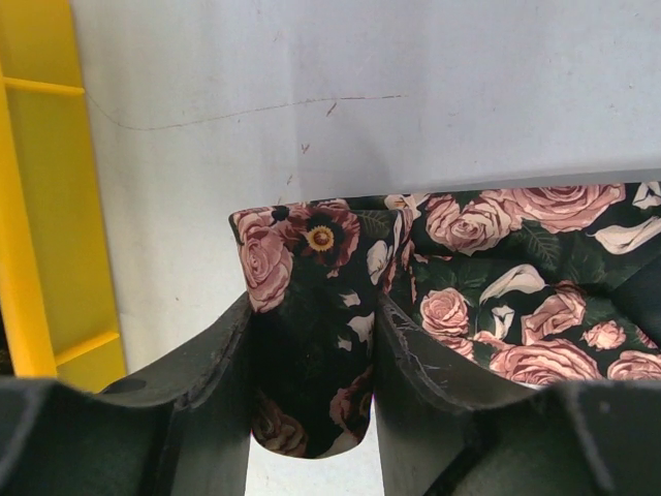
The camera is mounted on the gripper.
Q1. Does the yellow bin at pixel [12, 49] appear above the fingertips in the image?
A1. yes

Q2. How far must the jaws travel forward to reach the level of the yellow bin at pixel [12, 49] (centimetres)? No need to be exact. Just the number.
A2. 10

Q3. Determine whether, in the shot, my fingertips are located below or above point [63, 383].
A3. above

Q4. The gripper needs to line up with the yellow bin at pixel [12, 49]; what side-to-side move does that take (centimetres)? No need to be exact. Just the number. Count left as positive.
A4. 13

